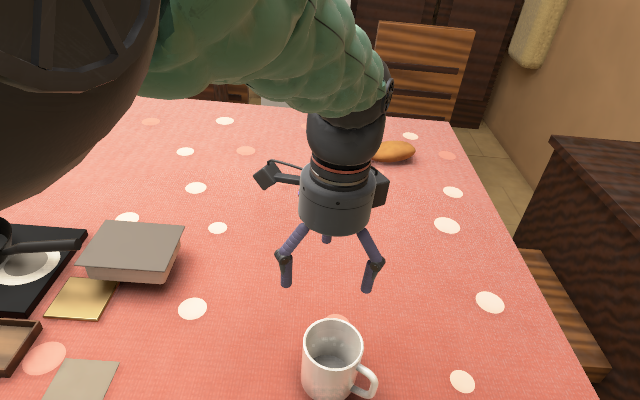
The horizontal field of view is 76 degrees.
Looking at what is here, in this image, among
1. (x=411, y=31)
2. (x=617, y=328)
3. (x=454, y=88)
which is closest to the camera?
(x=617, y=328)

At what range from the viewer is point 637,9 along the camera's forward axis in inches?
75.59

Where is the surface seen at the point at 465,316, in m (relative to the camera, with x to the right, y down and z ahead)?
(0.278, 0.223, 0.791)

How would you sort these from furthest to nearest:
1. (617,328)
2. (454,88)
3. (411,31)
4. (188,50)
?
(454,88) > (411,31) > (617,328) > (188,50)

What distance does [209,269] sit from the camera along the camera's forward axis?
83.2 cm

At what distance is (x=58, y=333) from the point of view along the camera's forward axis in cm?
68.7

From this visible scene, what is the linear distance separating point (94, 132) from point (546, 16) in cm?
302.9

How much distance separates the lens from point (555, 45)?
8.397 ft

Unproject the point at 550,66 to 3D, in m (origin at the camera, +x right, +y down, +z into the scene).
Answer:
(1.449, -0.839, 2.596)

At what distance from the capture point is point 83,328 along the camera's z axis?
0.699 meters

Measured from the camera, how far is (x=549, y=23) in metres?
2.531

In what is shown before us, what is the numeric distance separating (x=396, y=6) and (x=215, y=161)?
2.229m

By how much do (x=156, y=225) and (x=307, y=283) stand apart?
32.1cm

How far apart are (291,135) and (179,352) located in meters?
0.813

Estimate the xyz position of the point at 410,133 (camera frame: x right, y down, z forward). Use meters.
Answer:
(0.311, -0.229, 1.420)

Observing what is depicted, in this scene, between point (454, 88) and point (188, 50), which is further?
point (454, 88)

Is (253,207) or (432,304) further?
(253,207)

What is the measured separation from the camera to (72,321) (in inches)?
27.86

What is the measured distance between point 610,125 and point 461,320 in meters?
1.808

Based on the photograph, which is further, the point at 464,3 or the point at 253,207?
the point at 464,3

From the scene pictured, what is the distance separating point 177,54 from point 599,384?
4.537 feet

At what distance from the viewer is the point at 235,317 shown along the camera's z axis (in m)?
0.743

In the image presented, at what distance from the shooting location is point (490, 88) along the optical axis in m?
3.185
